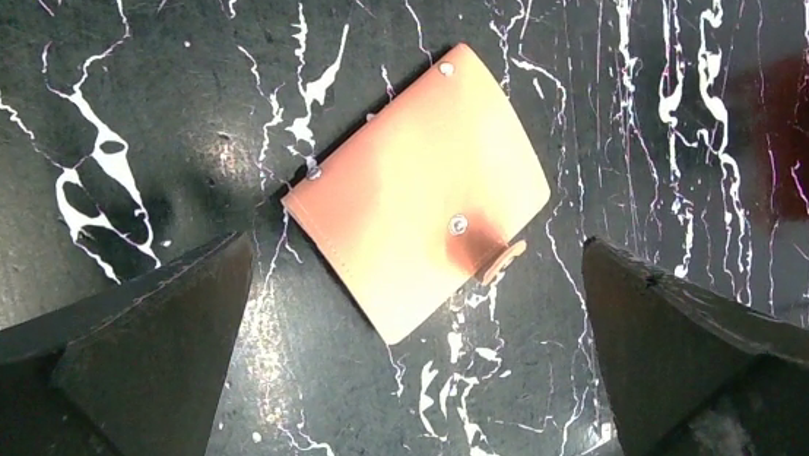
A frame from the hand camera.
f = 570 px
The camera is twenty-two centimetres above the table.
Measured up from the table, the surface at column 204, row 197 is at zero centimetres.
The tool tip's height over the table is nine centimetres.
